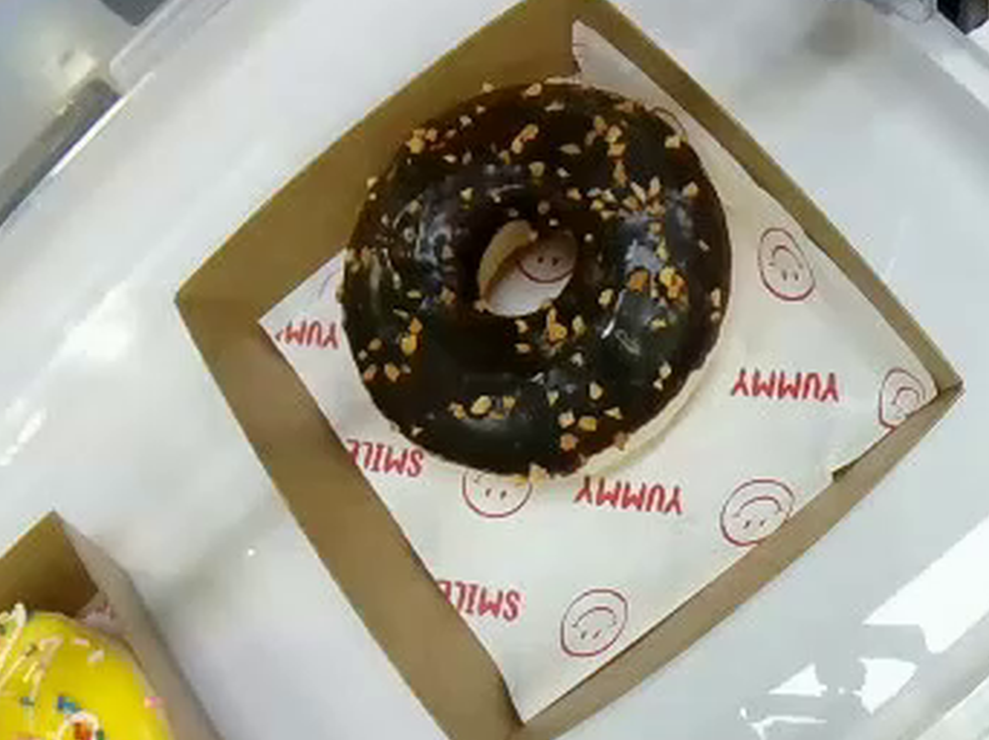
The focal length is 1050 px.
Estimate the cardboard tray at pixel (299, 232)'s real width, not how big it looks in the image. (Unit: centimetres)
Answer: 13.4
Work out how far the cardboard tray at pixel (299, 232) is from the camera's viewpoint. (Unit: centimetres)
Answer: 25.2
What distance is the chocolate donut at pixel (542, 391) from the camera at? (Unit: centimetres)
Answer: 21.8
